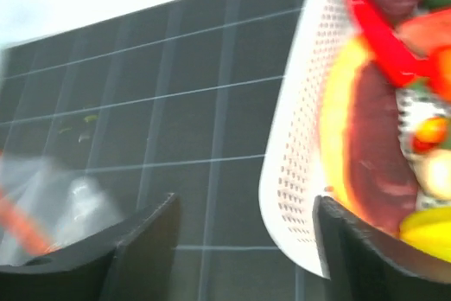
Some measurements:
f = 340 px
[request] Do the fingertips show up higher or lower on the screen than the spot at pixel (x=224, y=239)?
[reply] Higher.
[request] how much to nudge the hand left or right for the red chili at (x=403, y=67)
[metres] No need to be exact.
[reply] 0.15 meters right.
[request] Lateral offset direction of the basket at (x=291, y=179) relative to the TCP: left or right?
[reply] Right.
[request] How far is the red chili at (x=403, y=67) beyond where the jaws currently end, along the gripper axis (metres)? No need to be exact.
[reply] 0.20 meters.
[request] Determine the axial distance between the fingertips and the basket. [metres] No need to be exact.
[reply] 0.11 meters.
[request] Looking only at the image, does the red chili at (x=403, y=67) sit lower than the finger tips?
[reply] No.
